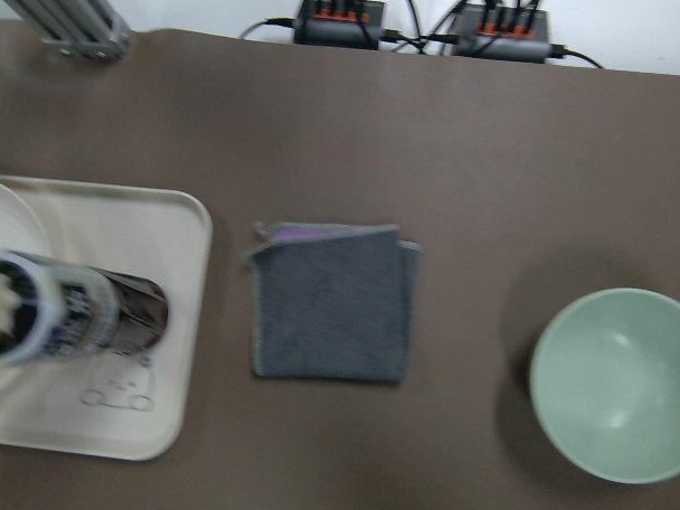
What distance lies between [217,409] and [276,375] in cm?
5.8

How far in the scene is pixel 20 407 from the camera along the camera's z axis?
42.4cm

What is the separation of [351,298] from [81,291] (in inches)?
7.96

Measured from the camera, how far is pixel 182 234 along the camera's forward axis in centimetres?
44.1

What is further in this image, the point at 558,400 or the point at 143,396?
the point at 143,396

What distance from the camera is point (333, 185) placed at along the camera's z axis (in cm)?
44.4

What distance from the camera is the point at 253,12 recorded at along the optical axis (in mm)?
584

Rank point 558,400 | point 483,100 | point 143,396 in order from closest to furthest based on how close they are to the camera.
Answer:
point 558,400, point 143,396, point 483,100

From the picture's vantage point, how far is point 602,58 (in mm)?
543

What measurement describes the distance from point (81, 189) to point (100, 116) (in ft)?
0.23

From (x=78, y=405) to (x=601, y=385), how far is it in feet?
1.37

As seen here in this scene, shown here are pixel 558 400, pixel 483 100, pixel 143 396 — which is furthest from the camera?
pixel 483 100

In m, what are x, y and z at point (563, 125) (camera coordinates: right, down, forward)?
(0.191, -0.111, 0.445)

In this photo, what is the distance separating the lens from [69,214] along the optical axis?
447mm

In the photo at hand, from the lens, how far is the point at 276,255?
16.82 inches

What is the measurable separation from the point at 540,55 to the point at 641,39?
119mm

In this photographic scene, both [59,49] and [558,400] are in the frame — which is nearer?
[558,400]

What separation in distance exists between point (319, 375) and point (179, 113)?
0.26 m

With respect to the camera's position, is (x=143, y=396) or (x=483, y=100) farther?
(x=483, y=100)

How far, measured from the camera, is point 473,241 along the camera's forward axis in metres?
0.43

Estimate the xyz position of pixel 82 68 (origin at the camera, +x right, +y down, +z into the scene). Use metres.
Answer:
(-0.234, -0.169, 0.468)

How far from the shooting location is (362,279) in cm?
42.3

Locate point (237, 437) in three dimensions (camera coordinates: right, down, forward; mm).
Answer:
(-83, 148, 417)
